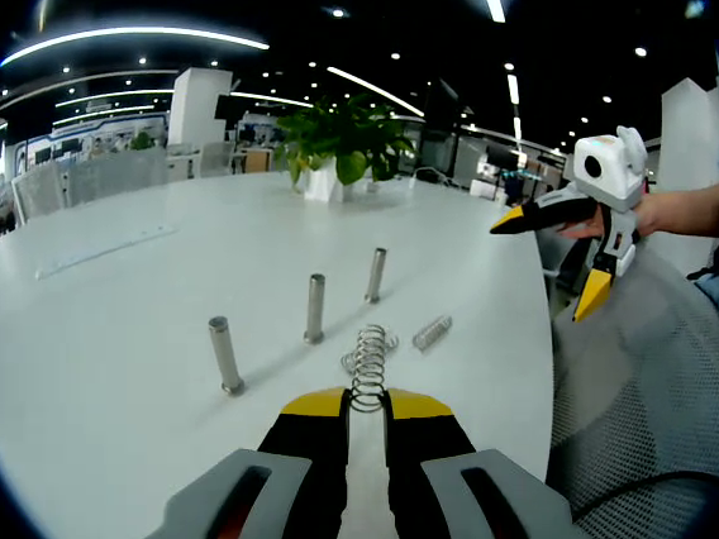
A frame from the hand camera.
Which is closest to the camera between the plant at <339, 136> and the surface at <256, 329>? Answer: The surface at <256, 329>
